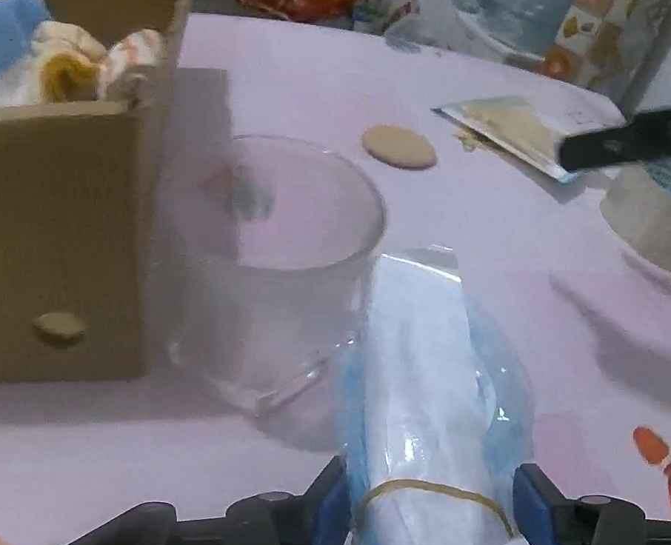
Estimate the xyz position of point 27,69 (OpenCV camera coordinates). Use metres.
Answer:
(-0.208, -0.138, 0.310)

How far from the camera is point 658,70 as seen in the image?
964 millimetres

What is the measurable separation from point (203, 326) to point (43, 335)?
62 millimetres

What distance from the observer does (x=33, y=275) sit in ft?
0.525

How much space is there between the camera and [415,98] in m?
0.461

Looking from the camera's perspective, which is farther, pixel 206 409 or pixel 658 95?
pixel 658 95

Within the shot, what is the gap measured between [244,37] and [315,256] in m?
0.362

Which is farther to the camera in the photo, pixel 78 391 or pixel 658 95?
pixel 658 95

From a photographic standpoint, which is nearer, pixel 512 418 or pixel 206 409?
pixel 512 418

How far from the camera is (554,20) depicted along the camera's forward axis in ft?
3.430

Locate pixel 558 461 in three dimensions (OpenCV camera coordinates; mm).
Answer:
(95, 81, 214)

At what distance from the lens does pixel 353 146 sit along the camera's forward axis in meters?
0.374

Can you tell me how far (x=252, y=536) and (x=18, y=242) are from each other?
118mm

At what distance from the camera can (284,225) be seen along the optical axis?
0.221 m

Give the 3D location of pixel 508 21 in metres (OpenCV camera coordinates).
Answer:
(0.360, -0.575, 1.116)

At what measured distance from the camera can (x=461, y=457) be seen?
4.81 inches

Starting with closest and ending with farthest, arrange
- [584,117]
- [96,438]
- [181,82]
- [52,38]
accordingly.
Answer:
1. [96,438]
2. [52,38]
3. [181,82]
4. [584,117]

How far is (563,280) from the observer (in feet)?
1.028

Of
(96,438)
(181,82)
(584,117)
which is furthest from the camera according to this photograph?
(584,117)

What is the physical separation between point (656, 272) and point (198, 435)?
0.326 m

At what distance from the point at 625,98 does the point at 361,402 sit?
117.4 centimetres

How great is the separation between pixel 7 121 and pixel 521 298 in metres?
0.258

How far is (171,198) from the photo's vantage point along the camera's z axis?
0.174m
